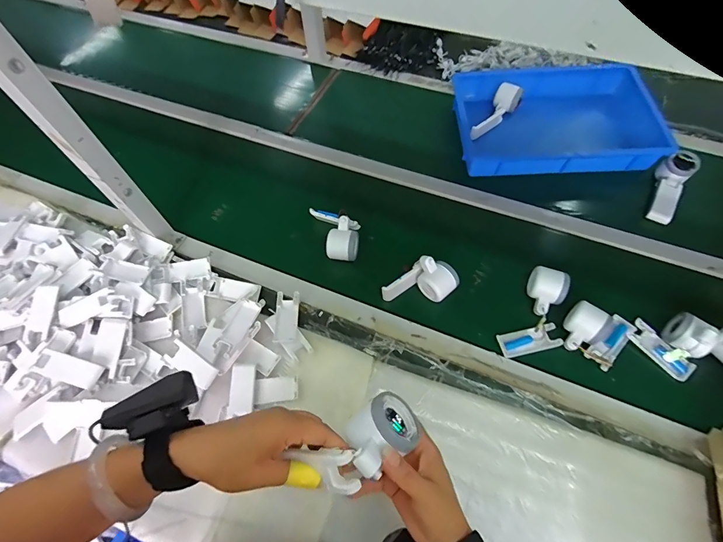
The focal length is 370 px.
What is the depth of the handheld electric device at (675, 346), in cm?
59.0
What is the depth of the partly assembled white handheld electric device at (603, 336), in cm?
61.2
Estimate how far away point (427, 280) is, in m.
0.638
